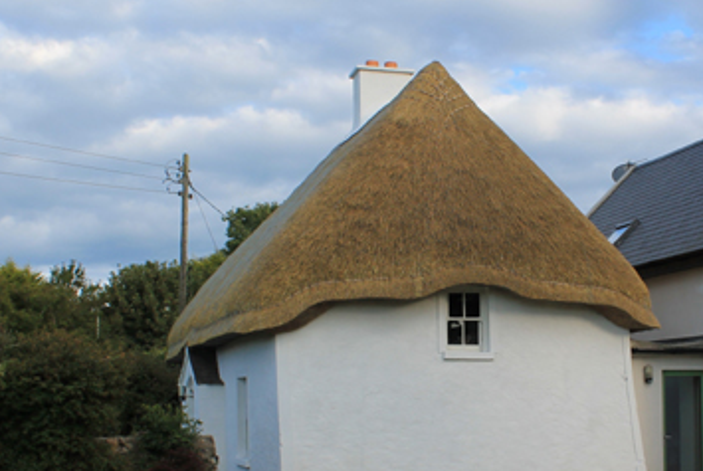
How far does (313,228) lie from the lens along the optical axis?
1390cm

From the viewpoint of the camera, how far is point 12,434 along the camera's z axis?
1250 centimetres

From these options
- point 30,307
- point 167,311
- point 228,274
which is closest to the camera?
point 228,274

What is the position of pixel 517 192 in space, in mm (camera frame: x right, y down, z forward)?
(2523, -649, 14754)

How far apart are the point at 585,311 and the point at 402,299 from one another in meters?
2.92

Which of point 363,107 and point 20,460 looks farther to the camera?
point 363,107

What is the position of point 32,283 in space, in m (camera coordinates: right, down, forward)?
(-11.29, 1.81, 36.57)

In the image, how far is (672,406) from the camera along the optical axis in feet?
50.9

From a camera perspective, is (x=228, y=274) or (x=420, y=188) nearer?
(x=420, y=188)

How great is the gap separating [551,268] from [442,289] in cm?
165

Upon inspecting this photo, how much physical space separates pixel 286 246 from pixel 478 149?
11.6 ft

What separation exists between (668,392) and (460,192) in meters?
4.97

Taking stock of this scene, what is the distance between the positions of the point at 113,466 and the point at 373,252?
14.4 feet

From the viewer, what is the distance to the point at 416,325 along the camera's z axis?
44.2 feet

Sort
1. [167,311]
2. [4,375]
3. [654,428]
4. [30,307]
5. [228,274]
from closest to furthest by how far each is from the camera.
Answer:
[4,375]
[654,428]
[228,274]
[30,307]
[167,311]

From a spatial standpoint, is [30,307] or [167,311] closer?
[30,307]

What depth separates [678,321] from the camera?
55.1 ft

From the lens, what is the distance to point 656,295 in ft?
57.6

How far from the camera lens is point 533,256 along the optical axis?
1368 centimetres

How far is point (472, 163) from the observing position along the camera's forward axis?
14986mm

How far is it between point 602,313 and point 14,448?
8145 millimetres

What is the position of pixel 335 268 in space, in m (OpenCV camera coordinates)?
(-0.20, 0.44, 13.18)

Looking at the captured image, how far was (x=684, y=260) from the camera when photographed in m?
16.4
